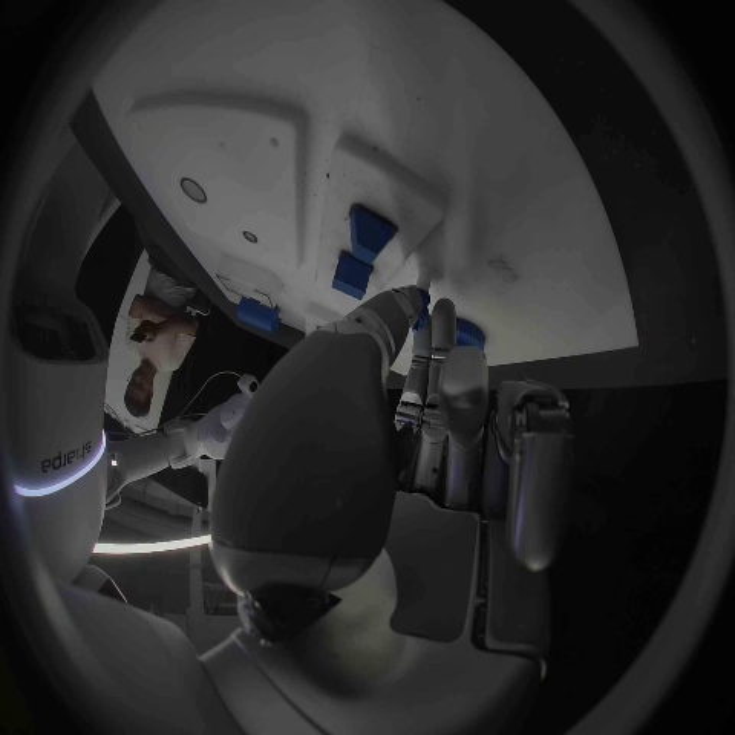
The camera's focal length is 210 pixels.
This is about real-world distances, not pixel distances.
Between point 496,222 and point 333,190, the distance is eight centimetres.
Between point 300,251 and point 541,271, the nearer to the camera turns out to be point 541,271.
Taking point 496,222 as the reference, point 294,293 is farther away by sixteen centimetres.
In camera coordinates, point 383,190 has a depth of eight centimetres.
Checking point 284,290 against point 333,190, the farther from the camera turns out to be point 284,290.
